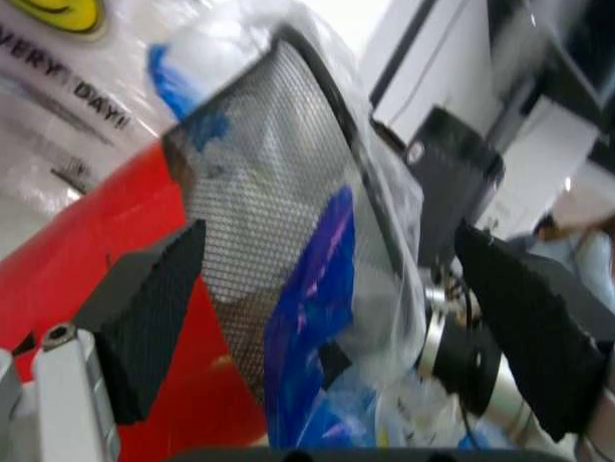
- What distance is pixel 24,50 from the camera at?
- About 30.2 cm.
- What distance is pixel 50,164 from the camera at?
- About 34.7 cm.
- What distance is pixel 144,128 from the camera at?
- About 36.5 cm.
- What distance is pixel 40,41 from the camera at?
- About 30.8 cm.
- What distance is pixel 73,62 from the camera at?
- About 32.9 cm.
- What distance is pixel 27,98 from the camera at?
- About 31.7 cm.
